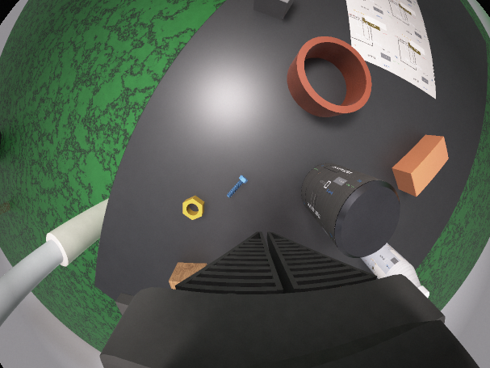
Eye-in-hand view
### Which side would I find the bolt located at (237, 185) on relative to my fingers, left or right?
Left, that's it.

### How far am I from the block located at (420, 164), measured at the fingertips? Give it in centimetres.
Around 25.3 centimetres, I'd say.

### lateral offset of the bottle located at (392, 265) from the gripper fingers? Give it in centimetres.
Roughly 17.6 centimetres right for the bottle located at (392, 265).

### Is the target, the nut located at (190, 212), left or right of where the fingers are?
Left, no doubt.

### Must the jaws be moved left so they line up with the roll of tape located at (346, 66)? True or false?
false

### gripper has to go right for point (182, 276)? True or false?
false

